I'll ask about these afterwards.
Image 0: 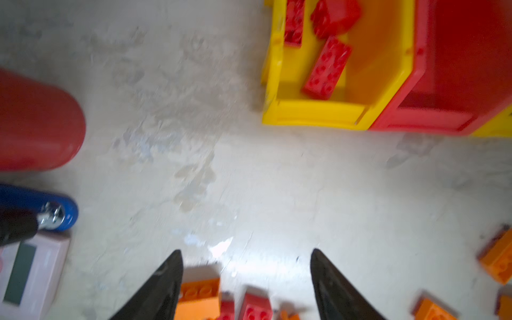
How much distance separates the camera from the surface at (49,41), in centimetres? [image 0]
20.5
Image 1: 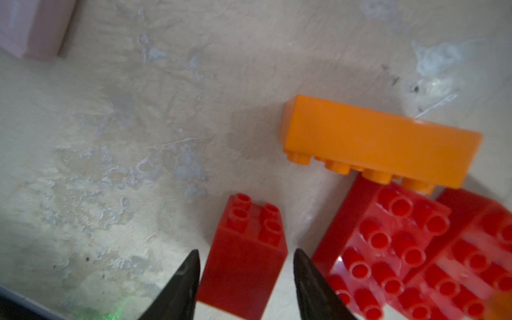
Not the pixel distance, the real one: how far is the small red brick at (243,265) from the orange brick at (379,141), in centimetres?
7.1
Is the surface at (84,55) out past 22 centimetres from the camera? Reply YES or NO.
NO.
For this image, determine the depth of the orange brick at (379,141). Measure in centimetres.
6.3
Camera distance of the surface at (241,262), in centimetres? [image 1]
7.8
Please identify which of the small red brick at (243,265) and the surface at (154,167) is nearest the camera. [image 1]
small red brick at (243,265)
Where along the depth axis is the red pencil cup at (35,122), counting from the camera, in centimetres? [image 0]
15.6
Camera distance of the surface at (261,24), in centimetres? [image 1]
8.8
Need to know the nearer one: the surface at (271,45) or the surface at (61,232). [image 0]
surface at (271,45)
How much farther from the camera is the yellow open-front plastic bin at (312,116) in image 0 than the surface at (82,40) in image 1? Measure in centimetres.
9.0
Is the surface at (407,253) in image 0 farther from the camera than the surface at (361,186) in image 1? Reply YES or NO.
YES.
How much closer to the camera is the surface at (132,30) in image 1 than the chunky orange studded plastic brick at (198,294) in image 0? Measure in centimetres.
10.5
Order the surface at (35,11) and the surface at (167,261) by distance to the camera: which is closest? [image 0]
surface at (167,261)
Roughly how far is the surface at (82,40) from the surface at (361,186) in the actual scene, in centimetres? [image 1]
16.5
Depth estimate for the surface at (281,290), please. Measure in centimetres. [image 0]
22.1
